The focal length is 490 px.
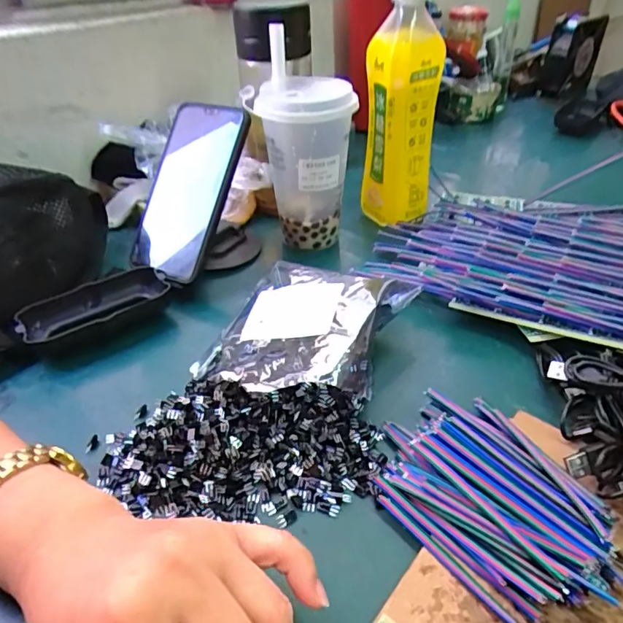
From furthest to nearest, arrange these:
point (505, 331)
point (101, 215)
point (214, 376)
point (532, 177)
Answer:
1. point (532, 177)
2. point (101, 215)
3. point (505, 331)
4. point (214, 376)

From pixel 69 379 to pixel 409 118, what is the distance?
1.198 ft

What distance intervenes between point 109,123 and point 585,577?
21.02 inches

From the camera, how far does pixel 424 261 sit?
0.44 metres

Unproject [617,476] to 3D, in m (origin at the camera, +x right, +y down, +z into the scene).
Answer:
(0.167, 0.090, 0.269)

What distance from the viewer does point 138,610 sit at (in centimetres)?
16.5

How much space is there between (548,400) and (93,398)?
0.31 m

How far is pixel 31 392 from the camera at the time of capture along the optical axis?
0.35m

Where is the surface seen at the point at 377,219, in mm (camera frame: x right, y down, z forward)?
(68, -95, 512)

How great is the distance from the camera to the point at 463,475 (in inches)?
10.55

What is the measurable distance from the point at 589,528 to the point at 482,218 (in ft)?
1.04

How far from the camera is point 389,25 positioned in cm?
44.4

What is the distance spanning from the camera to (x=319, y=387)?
0.31 metres

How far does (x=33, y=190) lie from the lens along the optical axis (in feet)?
1.38

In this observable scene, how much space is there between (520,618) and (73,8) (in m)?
0.65

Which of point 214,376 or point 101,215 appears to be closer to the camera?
point 214,376

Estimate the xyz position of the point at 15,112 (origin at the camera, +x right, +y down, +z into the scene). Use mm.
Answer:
(-285, -192, 477)

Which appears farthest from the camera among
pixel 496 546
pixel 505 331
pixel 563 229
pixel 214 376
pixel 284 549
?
pixel 563 229

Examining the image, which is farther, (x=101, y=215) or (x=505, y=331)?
(x=101, y=215)

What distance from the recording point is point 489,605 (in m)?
0.23

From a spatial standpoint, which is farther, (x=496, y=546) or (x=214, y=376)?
(x=214, y=376)

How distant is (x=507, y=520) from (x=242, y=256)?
0.33 m

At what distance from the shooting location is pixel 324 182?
1.464ft
